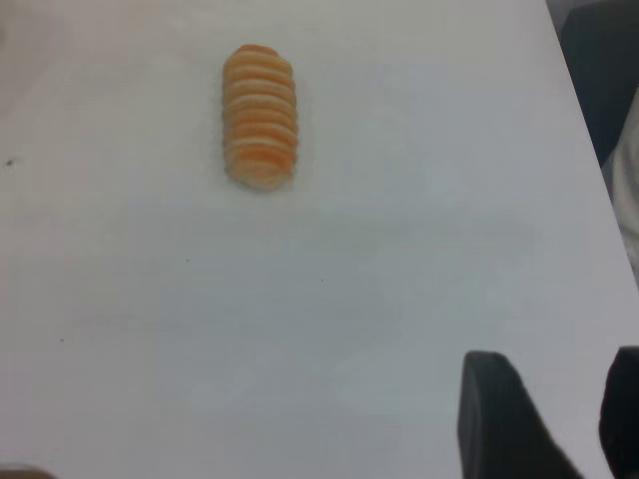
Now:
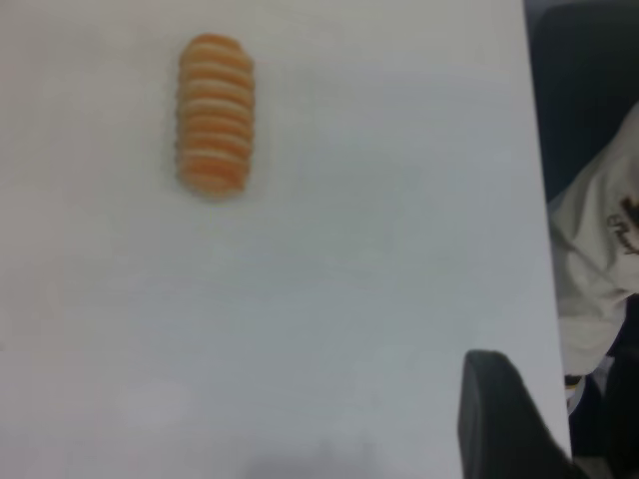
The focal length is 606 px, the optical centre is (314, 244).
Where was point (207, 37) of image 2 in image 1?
[247, 47]
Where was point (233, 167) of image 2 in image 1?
[280, 152]
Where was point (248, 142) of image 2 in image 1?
[293, 132]
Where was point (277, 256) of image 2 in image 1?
[330, 240]
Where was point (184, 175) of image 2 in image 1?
[233, 164]
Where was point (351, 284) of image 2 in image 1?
[410, 262]
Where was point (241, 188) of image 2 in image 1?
[288, 174]
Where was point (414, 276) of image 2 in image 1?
[475, 250]
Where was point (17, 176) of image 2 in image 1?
[75, 183]
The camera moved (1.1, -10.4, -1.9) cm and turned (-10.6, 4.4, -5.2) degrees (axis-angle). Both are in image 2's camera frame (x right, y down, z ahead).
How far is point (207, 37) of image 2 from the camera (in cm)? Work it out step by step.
Match in image 1: (247, 47)
Lens distortion: small
With the camera's turn undone = (247, 47) rotated by (10.6, -4.4, 5.2) degrees = (217, -98)
Disparity in y = -98 - 37 = -135 px
Pixels from centre = -98 - 244 = -342 px
Depth = (focal length * move down - pixels from centre * move ahead) / disparity = (606 * (-10.4) - (-342) * (-1.9)) / (-135) = (-6302.4 - 649.8) / (-135) = -6952.2 / (-135) = 51.5 cm
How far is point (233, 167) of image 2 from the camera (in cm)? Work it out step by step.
Match in image 1: (280, 152)
Lens distortion: small
With the camera's turn undone = (280, 152) rotated by (10.6, -4.4, 5.2) degrees = (244, 26)
Disparity in y = 26 - 167 = -141 px
Pixels from centre = 26 - 244 = -218 px
Depth = (focal length * move down - pixels from centre * move ahead) / disparity = (606 * (-10.4) - (-218) * (-1.9)) / (-141) = (-6302.4 - 414.2) / (-141) = -6716.6 / (-141) = 47.6 cm
